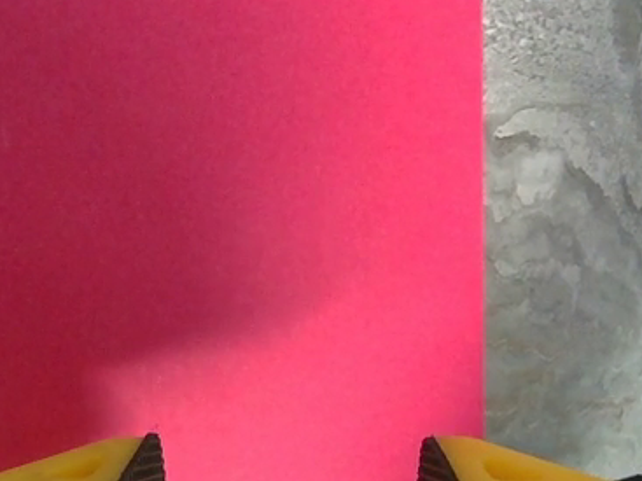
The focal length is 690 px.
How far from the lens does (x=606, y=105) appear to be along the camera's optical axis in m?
0.211

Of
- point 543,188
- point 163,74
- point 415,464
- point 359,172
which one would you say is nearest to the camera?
point 163,74

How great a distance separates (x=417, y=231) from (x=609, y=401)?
0.169 metres

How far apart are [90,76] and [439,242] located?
2.99 inches

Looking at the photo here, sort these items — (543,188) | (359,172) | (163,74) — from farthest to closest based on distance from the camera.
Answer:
1. (543,188)
2. (359,172)
3. (163,74)

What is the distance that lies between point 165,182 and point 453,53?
6.1 centimetres

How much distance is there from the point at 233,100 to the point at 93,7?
0.024 metres

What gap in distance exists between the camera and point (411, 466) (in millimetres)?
147

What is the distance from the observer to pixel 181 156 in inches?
3.82

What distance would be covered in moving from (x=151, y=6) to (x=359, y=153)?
4.4 centimetres

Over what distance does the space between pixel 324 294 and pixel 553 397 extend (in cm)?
13.8

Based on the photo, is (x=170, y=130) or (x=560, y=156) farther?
(x=560, y=156)

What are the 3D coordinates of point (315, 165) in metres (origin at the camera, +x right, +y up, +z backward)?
(-0.001, 0.012, -0.112)

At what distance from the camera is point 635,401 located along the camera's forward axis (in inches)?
11.10

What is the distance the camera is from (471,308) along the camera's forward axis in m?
0.147

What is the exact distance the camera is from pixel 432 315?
0.459 ft

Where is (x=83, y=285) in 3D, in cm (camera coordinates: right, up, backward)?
(-3.3, -0.6, -9.3)

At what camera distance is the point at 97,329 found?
96 millimetres

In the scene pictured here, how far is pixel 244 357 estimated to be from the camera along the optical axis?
11.2 centimetres

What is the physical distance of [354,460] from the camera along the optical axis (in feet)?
0.444

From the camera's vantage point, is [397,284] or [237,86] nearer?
[237,86]

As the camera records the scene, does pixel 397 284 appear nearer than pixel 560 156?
Yes

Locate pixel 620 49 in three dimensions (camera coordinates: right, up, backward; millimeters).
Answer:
(91, 58, -211)
